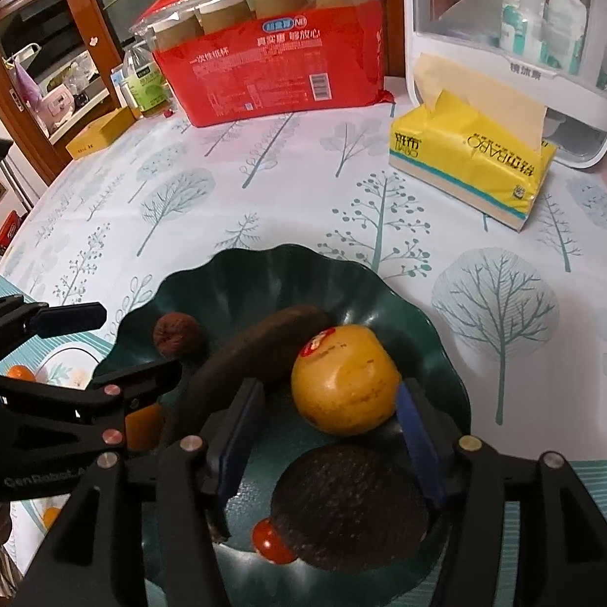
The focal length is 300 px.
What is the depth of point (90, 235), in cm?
28.3
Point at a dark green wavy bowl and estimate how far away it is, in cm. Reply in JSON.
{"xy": [249, 283], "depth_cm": 19.0}
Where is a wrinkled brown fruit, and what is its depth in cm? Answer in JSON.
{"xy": [177, 335], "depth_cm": 16.5}
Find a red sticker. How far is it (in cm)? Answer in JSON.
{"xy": [317, 342], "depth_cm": 13.3}
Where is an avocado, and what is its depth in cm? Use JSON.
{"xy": [350, 504], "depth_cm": 9.0}
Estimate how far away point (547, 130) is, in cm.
22.5
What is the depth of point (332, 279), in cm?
17.8
